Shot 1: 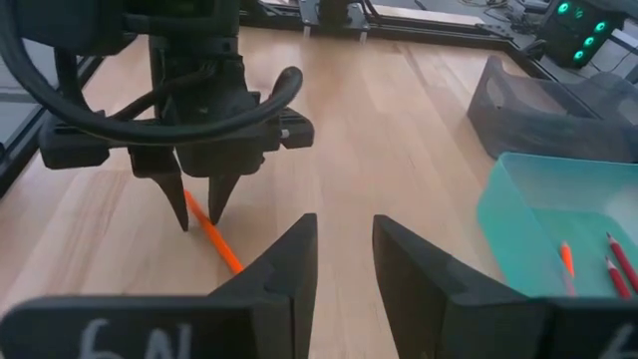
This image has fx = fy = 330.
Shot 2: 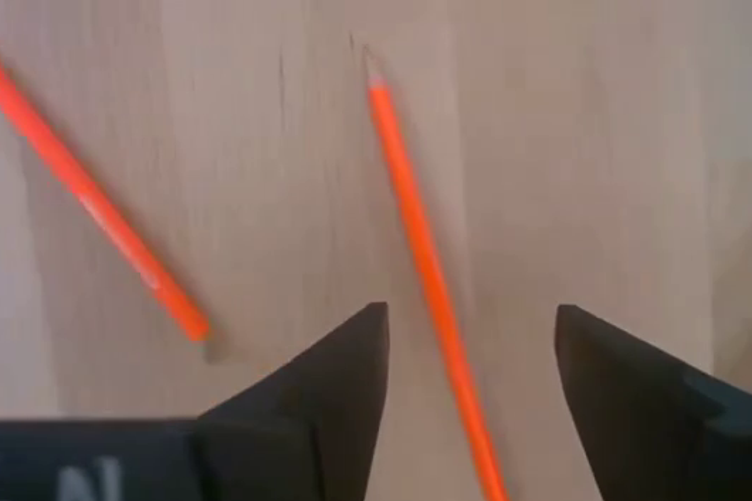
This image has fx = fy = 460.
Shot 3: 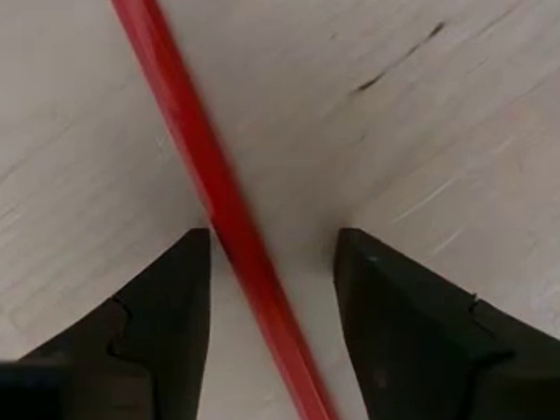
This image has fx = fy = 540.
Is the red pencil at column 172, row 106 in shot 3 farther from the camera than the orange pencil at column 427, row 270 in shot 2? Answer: no
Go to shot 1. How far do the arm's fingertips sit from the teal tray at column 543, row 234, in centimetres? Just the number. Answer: 21.4
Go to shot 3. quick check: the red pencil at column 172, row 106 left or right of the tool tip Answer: left
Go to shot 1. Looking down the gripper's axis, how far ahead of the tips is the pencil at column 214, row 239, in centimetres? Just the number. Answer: 14.3
